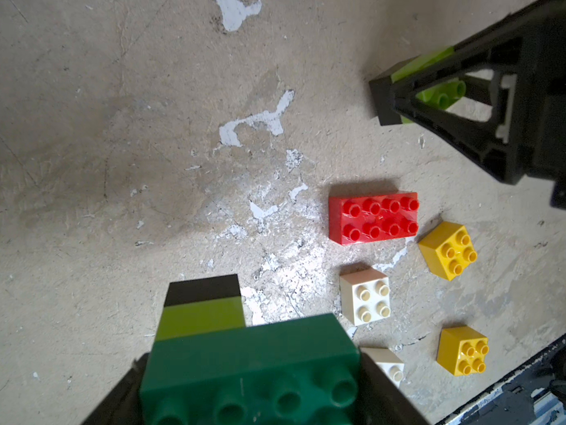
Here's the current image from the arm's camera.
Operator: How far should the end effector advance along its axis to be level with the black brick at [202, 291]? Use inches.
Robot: 1.2 in
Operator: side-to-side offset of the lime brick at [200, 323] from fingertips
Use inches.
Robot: left 0.8 in
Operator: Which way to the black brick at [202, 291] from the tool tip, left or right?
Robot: left
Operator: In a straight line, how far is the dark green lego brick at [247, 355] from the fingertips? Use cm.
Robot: 1.8 cm
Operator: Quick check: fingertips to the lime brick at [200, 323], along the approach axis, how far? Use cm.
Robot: 0.9 cm
